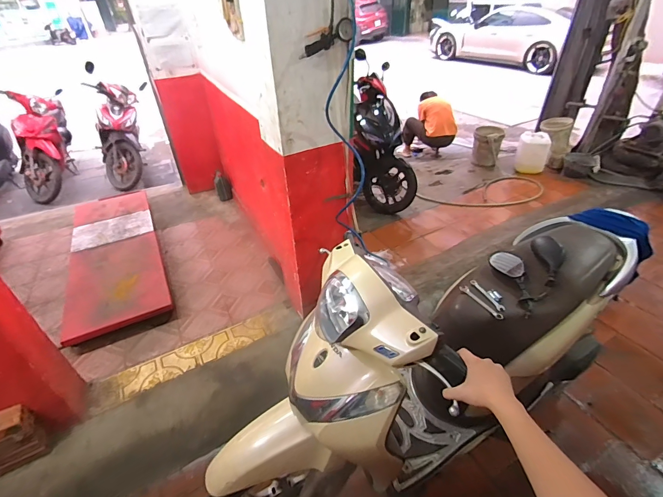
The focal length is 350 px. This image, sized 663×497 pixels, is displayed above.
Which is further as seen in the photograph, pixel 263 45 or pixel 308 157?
pixel 308 157

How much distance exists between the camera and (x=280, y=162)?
4.954 ft

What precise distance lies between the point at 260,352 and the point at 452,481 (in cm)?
109.1

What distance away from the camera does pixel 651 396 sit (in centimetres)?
156.2

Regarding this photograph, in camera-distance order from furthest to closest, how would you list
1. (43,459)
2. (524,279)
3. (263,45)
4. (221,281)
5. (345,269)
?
1. (221,281)
2. (43,459)
3. (263,45)
4. (524,279)
5. (345,269)

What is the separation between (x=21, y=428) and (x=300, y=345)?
1.312 meters

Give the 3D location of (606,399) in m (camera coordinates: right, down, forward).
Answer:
(1.288, 0.706, 1.631)

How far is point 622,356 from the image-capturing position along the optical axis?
64.79 inches

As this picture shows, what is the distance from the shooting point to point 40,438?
4.862ft

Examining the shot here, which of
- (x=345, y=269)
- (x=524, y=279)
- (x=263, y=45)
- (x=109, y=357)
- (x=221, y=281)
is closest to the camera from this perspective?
(x=345, y=269)

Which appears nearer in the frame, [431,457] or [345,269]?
[345,269]

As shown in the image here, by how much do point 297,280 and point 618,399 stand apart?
162.9cm

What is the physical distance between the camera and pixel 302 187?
1.603 meters

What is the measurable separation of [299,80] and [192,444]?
1.635 metres

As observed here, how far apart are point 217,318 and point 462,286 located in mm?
1478

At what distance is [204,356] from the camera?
191.6 centimetres

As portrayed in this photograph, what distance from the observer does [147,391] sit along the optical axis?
168.7 cm

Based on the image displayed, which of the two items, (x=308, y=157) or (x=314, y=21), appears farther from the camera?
(x=308, y=157)

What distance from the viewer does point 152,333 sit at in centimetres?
208.1

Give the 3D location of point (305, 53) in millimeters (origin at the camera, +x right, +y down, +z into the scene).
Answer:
(-94, -714, 1275)

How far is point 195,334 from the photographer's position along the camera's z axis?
2.028 meters

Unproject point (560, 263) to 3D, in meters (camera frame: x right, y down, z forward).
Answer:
(0.805, 0.053, 1.223)

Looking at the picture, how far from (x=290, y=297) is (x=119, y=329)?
1031 millimetres
